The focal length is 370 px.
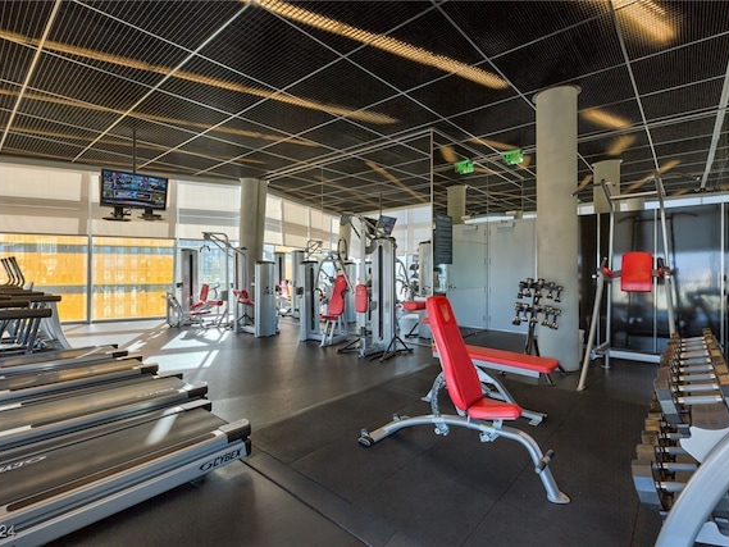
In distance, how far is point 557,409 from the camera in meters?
3.38

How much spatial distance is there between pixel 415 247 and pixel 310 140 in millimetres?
4789

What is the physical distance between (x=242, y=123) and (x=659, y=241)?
251 inches

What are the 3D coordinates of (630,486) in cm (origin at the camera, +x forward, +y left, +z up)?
(219, -153, -123)

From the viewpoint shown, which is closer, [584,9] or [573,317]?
[584,9]

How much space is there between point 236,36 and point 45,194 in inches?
255

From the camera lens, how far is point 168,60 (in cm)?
384

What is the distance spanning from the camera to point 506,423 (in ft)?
10.4

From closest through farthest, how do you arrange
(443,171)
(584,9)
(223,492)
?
(223,492), (584,9), (443,171)

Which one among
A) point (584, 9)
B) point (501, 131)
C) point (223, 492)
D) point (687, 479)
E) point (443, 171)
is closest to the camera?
point (687, 479)

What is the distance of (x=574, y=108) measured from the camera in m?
4.51

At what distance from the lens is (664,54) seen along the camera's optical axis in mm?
3730

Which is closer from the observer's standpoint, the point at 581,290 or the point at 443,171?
the point at 581,290

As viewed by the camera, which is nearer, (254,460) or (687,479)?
(687,479)

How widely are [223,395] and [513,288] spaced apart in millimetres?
5746

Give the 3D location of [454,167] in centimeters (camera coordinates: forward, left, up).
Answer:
(742, -177, 211)

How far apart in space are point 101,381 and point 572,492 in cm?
362

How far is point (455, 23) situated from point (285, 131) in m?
3.36

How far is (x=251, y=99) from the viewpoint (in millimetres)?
4788

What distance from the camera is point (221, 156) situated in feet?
23.4

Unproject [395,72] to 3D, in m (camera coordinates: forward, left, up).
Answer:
(4.12, -0.33, 2.23)

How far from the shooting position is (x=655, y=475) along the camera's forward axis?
1.37 metres

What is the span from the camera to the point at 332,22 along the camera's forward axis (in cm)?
329
